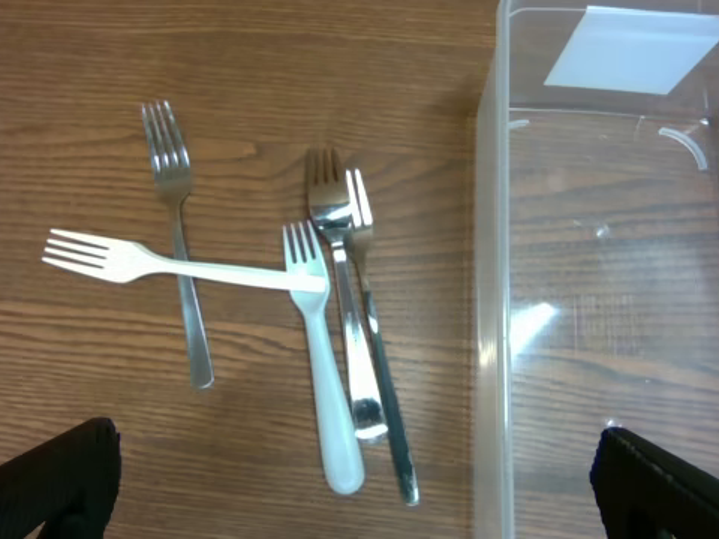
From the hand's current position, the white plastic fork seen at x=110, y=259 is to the left.
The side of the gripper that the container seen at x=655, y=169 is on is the right.
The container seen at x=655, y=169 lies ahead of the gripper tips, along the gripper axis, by 25.2 centimeters.
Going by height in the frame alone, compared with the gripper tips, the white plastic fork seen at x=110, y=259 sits higher.
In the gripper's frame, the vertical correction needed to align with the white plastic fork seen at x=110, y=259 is 5.6 centimeters down.
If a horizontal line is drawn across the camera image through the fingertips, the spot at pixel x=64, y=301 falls above it.
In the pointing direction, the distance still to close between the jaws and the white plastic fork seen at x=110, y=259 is 20.6 centimeters.
